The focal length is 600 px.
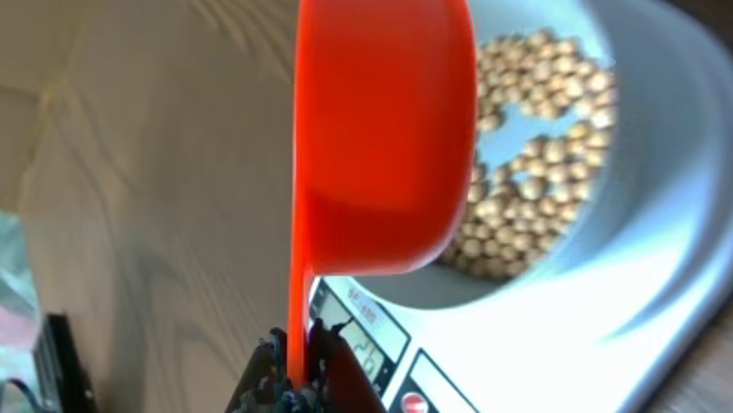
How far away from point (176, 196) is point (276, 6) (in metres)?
0.186

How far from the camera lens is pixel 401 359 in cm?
27.6

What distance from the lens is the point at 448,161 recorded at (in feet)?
0.319

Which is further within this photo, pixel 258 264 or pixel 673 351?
pixel 258 264

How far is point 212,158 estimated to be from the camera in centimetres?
46.6

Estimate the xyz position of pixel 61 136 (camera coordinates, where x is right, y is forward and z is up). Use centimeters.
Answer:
(-43.1, 78.4, 9.9)

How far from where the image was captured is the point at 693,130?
0.187m

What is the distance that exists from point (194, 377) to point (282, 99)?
21.6 cm

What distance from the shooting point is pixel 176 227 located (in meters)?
0.492

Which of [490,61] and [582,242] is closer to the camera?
[582,242]

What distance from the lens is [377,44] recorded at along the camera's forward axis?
0.308 ft

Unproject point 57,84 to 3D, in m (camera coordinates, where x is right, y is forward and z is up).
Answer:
(-0.471, 0.842, 0.185)

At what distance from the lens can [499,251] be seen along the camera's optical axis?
0.220 meters

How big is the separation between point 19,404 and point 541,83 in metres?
0.637

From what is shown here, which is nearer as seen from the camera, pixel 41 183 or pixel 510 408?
pixel 510 408

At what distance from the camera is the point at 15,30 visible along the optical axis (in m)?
0.786

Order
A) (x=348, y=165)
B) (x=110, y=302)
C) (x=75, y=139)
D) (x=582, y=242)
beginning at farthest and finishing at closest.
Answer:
(x=75, y=139)
(x=110, y=302)
(x=582, y=242)
(x=348, y=165)

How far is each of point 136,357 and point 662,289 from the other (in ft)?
1.461

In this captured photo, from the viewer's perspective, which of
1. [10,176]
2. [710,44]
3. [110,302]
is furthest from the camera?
[10,176]

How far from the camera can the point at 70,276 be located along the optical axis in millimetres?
670

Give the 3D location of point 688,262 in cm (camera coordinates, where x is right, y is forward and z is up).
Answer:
(9.3, 18.8, -1.6)

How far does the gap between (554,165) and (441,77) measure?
126mm

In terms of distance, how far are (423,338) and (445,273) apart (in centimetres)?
5.4
